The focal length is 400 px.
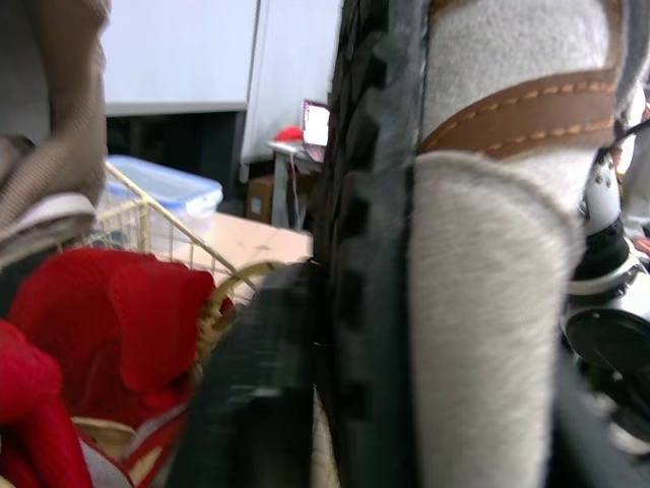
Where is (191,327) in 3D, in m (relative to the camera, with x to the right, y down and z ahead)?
(-0.044, 0.027, 0.127)

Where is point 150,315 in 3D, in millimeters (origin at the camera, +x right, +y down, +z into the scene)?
(-54, 22, 119)

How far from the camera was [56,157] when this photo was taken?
0.132m

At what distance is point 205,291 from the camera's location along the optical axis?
134mm

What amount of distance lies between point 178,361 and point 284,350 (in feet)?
0.264

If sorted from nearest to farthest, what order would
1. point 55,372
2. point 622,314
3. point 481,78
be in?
point 481,78
point 55,372
point 622,314

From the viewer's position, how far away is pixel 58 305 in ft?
0.385

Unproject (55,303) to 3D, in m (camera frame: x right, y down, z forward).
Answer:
(-0.082, 0.019, 0.118)

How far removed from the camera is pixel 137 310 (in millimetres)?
118

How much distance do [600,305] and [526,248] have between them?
28.0cm

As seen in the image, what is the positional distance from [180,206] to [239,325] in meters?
0.487

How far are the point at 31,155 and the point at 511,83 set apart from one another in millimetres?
141

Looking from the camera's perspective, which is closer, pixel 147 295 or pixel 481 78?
pixel 481 78

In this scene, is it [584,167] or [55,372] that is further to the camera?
[55,372]

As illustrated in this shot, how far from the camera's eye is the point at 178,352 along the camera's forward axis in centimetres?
12.4

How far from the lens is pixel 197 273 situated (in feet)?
0.443

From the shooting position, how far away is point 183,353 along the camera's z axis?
12.5 centimetres

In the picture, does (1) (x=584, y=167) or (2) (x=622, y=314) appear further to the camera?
(2) (x=622, y=314)

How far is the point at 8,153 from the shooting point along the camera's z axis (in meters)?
0.121

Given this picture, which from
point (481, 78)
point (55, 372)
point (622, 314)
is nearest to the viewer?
point (481, 78)

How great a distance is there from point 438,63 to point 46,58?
0.124 m

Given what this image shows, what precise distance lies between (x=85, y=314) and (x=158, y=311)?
21 mm

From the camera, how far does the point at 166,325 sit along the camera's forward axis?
0.121 meters
